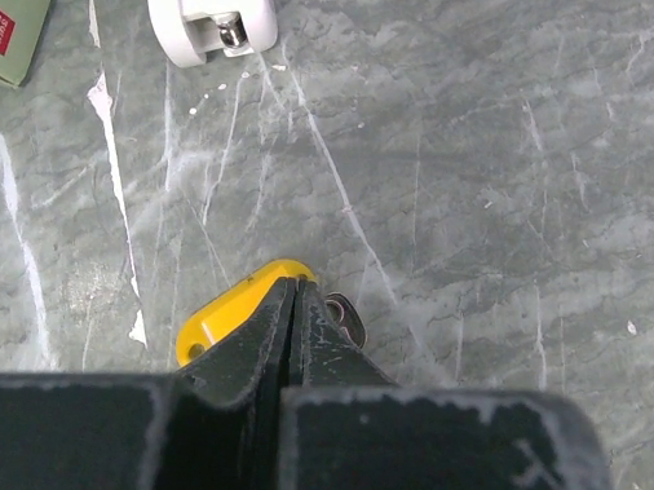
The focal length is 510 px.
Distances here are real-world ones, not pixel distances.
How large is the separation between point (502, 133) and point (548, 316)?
5.9 centimetres

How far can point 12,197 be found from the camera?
6.89 inches

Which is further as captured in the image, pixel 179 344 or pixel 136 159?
pixel 136 159

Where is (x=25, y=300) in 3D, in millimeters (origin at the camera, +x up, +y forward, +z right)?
(-19, 168, -102)

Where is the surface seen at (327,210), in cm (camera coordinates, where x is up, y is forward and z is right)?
(1.1, 16.4, 0.0)

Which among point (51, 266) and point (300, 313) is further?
point (51, 266)

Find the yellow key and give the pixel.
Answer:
(230, 325)

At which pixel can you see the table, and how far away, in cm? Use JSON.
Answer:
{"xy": [527, 176], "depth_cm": 16.0}

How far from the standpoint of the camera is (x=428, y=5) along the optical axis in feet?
0.565

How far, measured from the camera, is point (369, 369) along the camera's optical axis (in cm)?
8.5

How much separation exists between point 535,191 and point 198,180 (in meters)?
0.109

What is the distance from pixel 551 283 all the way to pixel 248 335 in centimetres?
10.0

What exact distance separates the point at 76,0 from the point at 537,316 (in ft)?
0.646

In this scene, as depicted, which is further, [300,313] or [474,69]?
[474,69]

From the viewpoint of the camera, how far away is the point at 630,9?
0.166 metres

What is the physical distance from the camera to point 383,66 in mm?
170

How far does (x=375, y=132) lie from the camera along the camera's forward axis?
0.547ft

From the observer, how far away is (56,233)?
171mm

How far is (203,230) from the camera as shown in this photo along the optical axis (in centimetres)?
16.7
